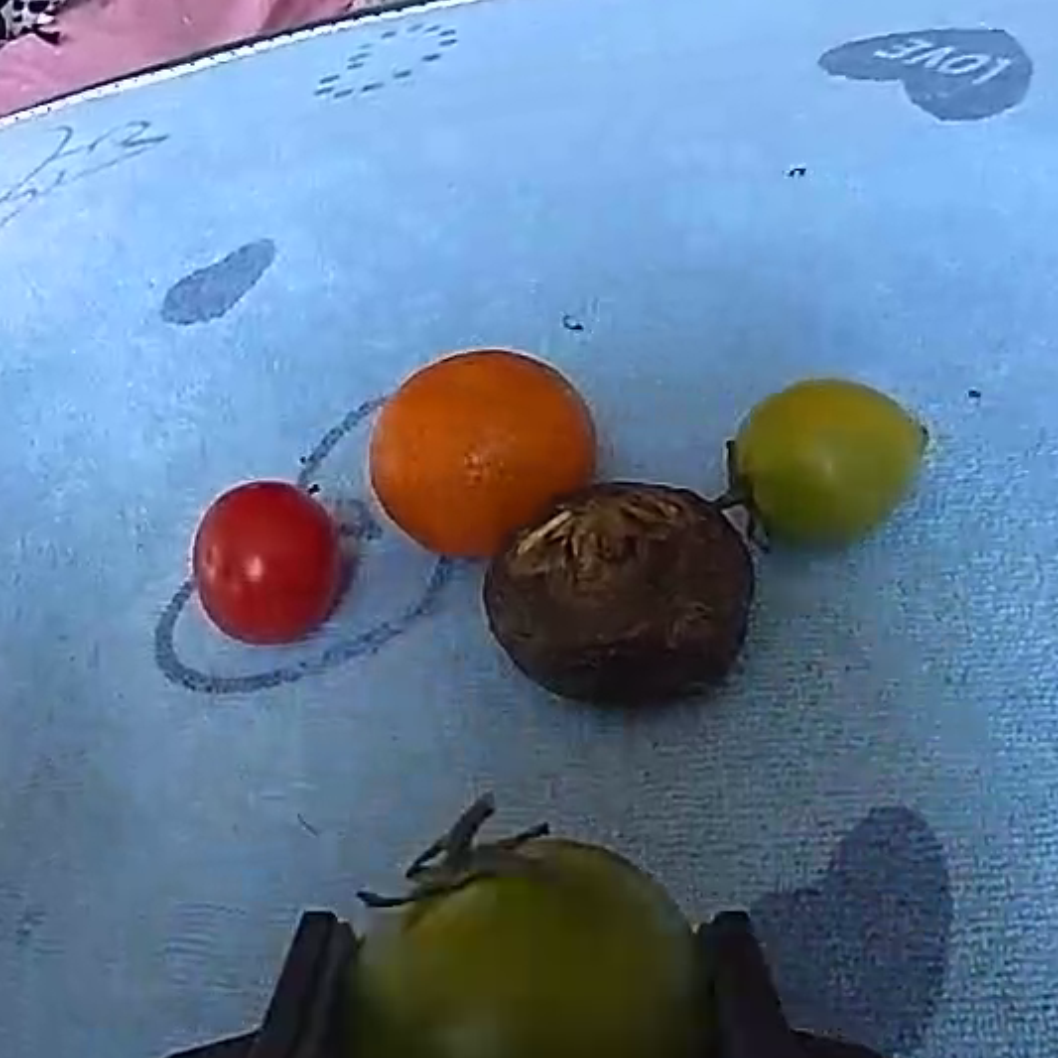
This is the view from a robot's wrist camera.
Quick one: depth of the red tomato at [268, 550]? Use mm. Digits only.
205

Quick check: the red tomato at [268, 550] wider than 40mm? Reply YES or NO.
NO

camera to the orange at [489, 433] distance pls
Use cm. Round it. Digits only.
20

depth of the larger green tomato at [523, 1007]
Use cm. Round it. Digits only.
10

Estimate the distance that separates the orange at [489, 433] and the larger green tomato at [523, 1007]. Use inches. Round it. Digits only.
5

